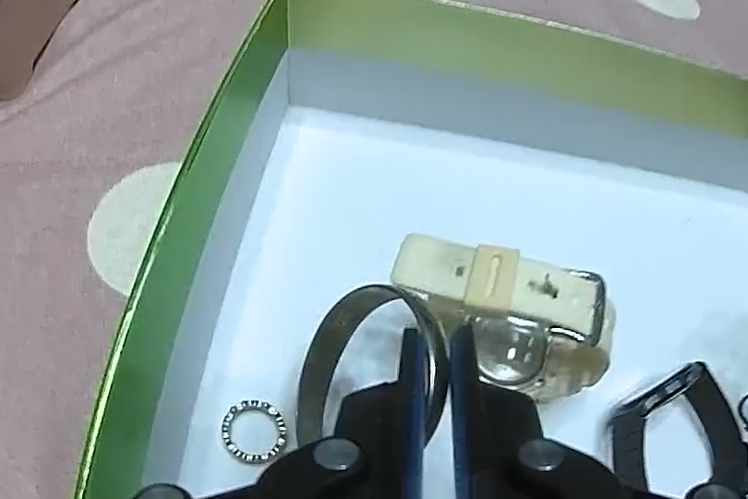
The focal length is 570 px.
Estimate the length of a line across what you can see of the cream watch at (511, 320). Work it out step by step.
Physical size ≈ 6.7 cm
Edge pixels: (398, 286), (609, 350)
Size in the image = √((609 − 398)² + (350 − 286)²) = 220 px
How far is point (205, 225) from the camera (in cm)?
17.0
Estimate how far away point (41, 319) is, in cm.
18.2
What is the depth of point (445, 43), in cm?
22.7
